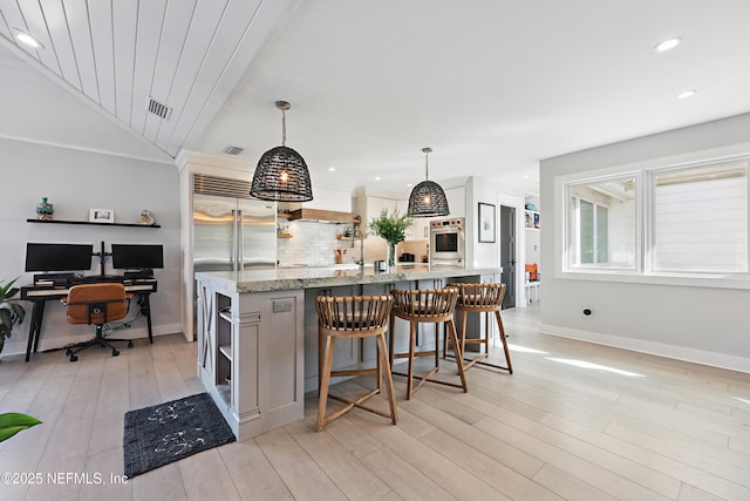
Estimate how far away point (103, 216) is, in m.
4.211
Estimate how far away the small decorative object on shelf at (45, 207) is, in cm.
385.7
